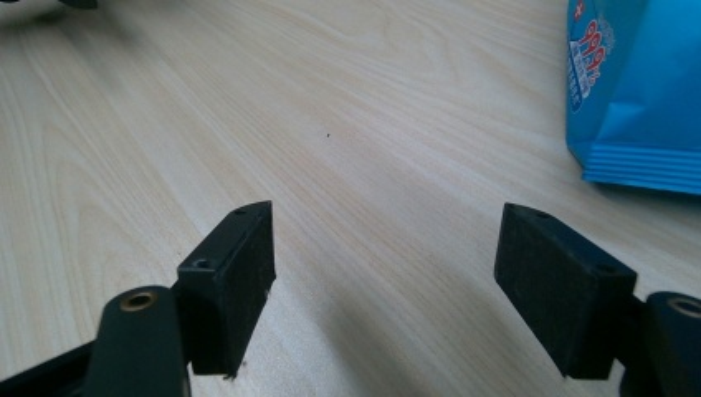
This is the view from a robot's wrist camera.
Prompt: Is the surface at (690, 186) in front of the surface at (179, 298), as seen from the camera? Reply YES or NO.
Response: NO

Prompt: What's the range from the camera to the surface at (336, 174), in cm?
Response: 15 centimetres

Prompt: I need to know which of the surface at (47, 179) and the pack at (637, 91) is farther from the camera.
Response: The surface at (47, 179)

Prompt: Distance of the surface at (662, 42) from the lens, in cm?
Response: 9 centimetres

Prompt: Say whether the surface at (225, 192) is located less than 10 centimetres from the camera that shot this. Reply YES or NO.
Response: NO

